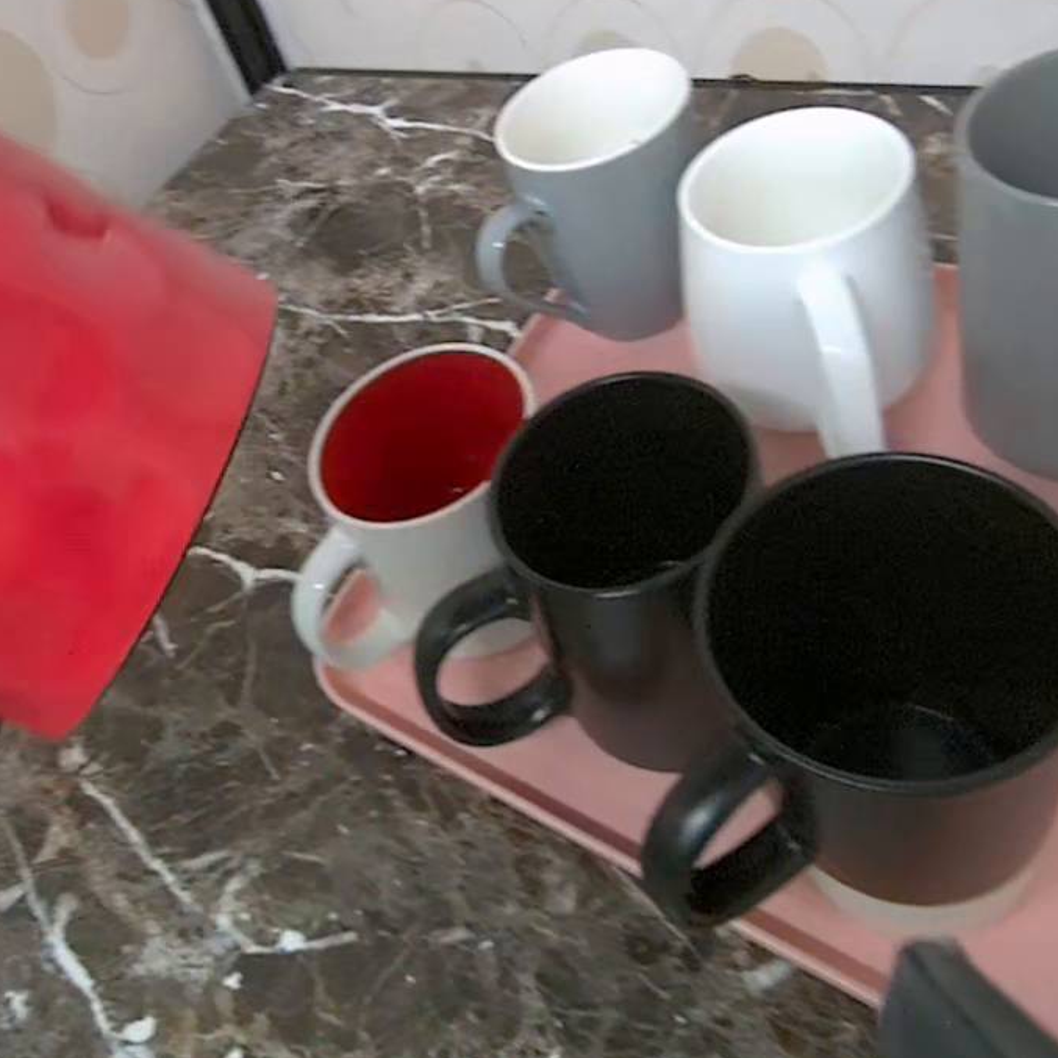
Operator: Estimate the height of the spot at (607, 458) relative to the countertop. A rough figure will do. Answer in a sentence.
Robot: It's 0.07m up.
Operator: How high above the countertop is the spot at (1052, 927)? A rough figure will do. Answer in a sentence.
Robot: It's 0.00m up.
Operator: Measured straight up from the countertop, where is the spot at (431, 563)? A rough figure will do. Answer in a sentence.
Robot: It's 0.07m up.
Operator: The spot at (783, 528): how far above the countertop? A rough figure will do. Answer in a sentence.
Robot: Its height is 0.09m.
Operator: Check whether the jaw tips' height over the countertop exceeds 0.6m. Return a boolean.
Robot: false
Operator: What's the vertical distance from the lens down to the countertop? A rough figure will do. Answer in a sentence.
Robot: The camera is at 0.33m.
